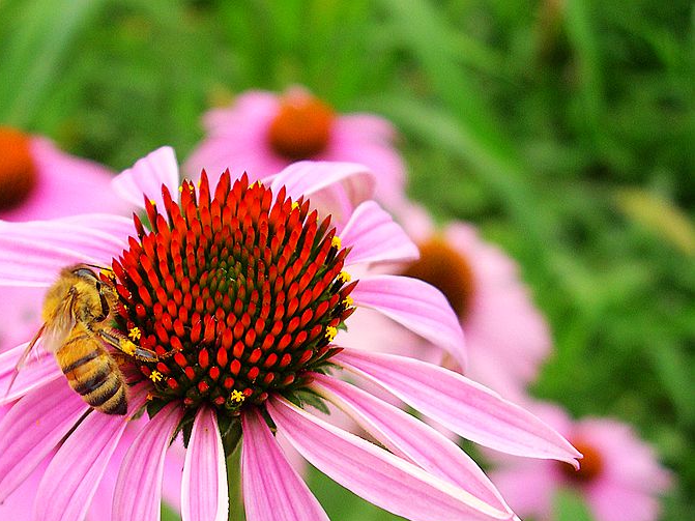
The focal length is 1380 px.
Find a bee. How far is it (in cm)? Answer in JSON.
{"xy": [88, 338], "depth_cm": 13.3}
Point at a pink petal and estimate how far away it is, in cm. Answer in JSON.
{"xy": [388, 478], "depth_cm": 12.2}
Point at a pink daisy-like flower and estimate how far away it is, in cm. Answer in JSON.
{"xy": [229, 381], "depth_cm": 13.4}
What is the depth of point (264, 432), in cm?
13.3
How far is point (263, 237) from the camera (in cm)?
14.0
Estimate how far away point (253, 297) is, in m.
0.138
